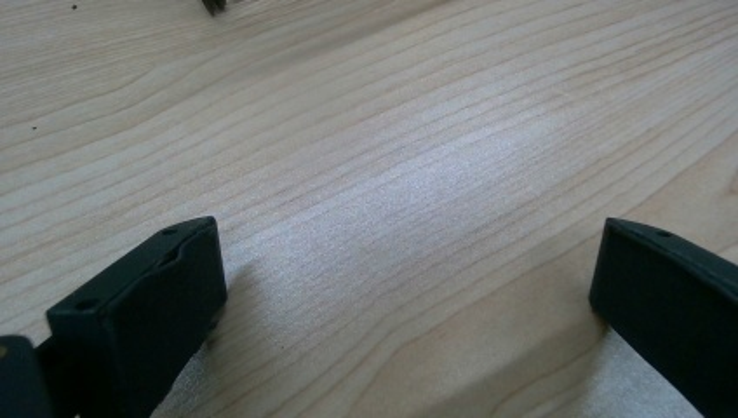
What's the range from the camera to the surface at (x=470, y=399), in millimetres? 87 millimetres.
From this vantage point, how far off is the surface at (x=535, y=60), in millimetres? 135 millimetres.
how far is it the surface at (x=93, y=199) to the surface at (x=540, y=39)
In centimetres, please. 16.0 centimetres.
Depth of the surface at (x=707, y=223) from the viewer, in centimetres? 10.8 centimetres.
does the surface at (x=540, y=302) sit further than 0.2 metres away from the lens No.
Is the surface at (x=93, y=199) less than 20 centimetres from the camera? Yes.
